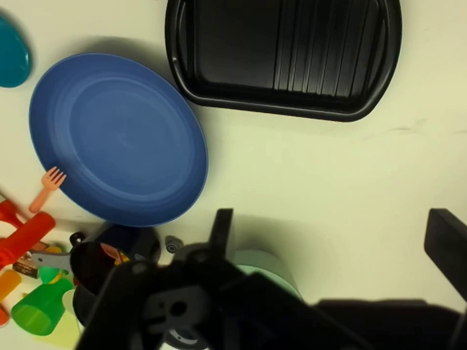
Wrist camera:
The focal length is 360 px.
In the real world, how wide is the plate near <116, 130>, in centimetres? around 25.0 cm
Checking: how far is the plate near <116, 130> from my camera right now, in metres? around 0.498 m
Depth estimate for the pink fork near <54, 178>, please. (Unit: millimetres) around 515 mm
